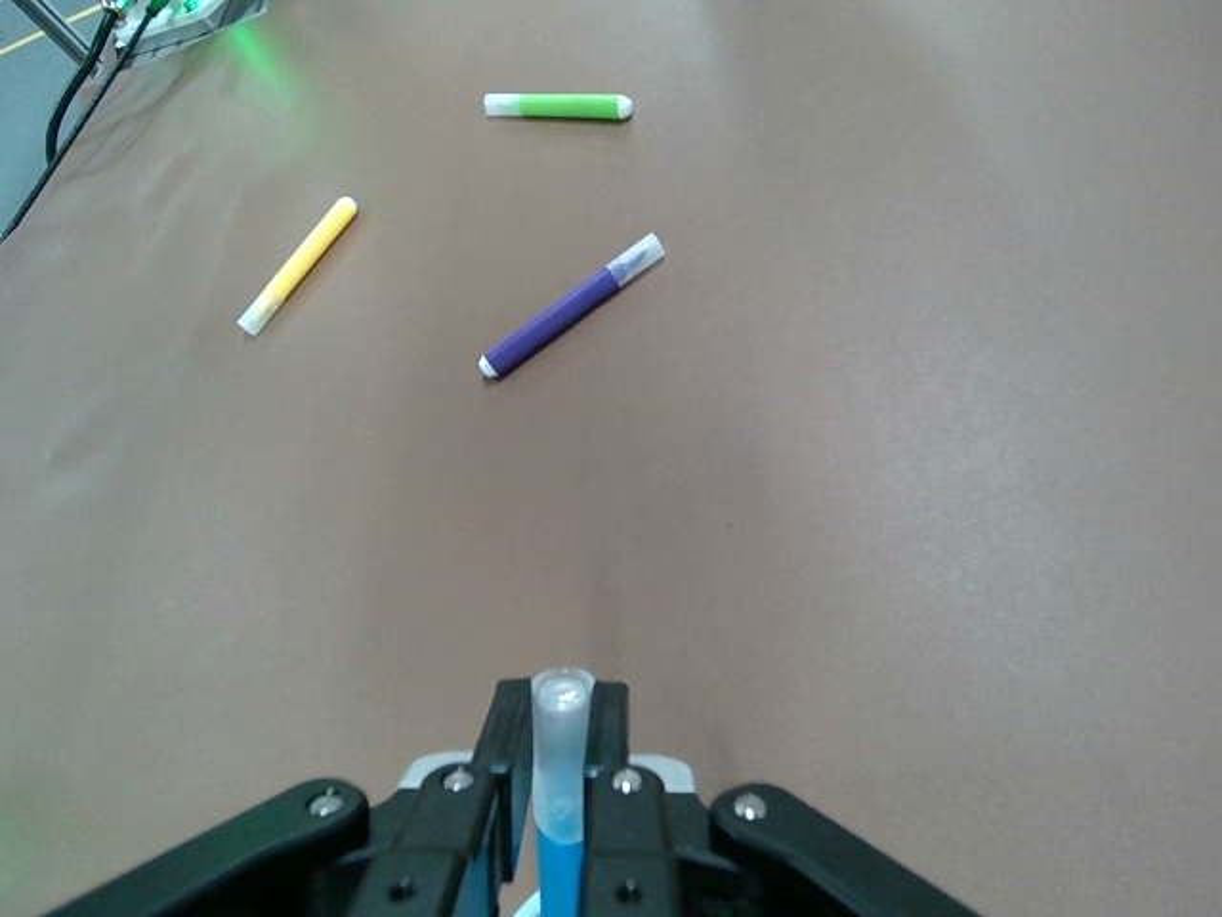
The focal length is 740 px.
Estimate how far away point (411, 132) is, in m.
0.607
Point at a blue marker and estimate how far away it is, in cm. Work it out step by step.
Pixel: (646, 253)
Edges: (483, 373), (659, 242)
Size in the image = √((659 − 483)² + (373 − 242)²) = 219 px
Real size ≈ 13.2 cm
Distance = focal length × real size / size in the image = 740 × 13.2 / 219 = 44.6 cm
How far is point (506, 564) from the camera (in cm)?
38.5
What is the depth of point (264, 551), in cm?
44.9
